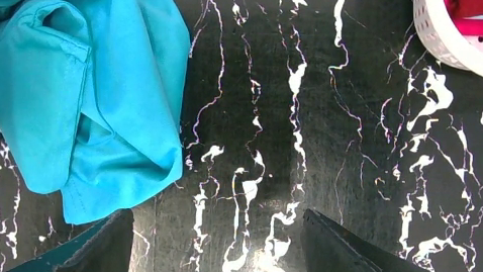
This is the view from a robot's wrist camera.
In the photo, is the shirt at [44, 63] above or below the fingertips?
above

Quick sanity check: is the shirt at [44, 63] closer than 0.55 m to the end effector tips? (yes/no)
yes

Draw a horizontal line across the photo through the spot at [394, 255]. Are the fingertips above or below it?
above

